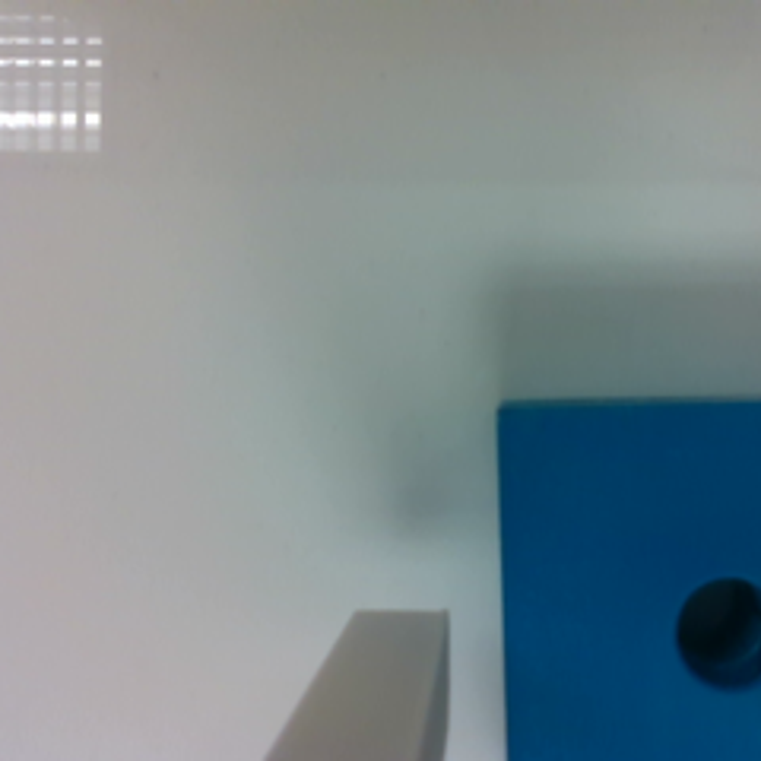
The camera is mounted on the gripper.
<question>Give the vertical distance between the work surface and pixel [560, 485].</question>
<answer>1 in</answer>
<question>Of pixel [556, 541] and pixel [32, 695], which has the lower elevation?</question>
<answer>pixel [32, 695]</answer>
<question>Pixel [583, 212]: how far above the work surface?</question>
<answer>0 in</answer>
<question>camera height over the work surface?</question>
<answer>7 in</answer>
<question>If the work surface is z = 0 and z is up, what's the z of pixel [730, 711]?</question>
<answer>1 in</answer>
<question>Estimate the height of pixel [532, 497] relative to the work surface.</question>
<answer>1 in</answer>
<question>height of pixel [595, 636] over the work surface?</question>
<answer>1 in</answer>
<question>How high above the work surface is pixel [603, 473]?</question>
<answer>1 in</answer>
